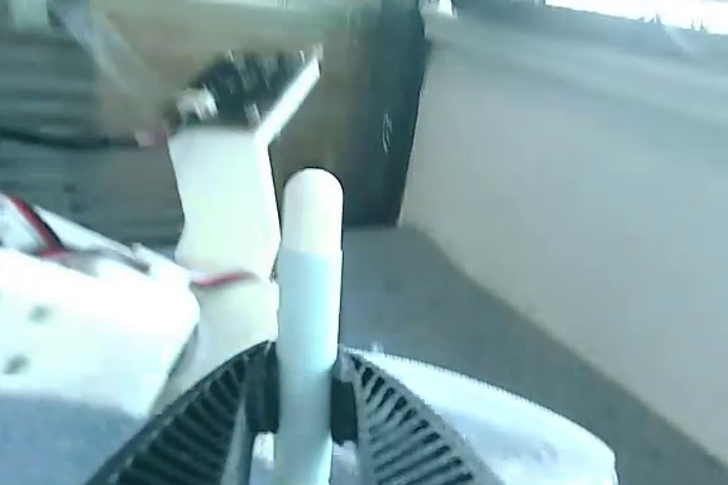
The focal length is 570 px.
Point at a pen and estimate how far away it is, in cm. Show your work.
Position in the image: (309, 292)
Edges: (278, 361), (335, 362)
Size in the image = sqrt((335 - 278)^2 + (362 - 361)^2) = 57 px
Real size: about 1.2 cm
Distance = focal length * real size / size in the image = 570 * 1.2 / 57 = 12.0 cm
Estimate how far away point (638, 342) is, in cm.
53.2
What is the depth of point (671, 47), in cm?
42.3
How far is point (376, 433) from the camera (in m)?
0.100
